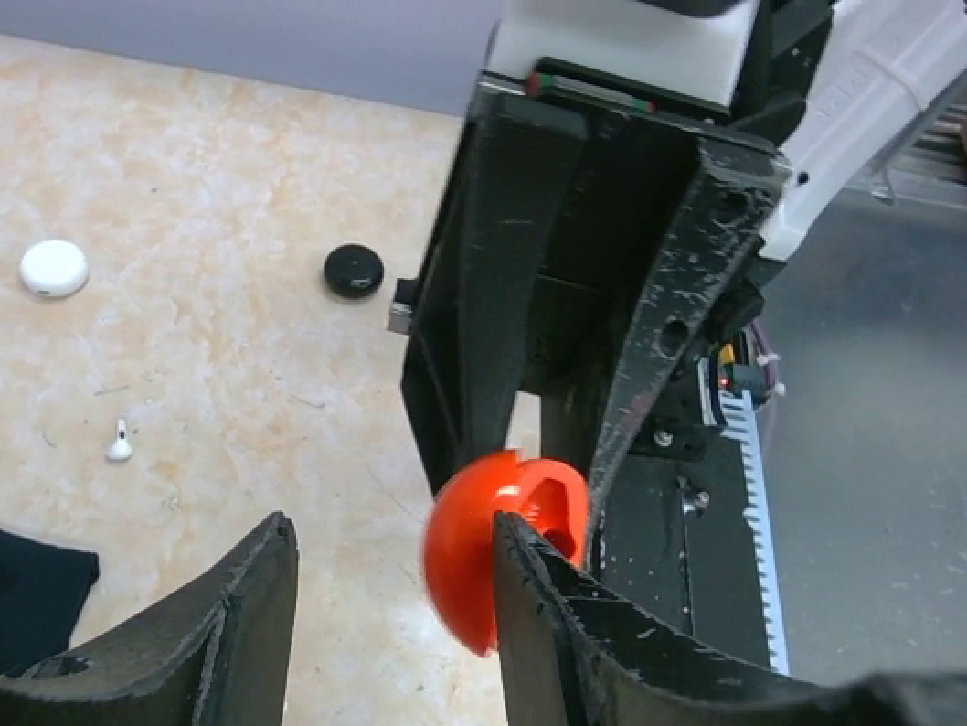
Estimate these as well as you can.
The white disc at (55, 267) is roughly 5.0 centimeters across.
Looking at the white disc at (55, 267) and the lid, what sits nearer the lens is the lid.
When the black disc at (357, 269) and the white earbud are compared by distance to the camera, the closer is the white earbud.
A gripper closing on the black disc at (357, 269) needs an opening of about 4.7 centimeters.
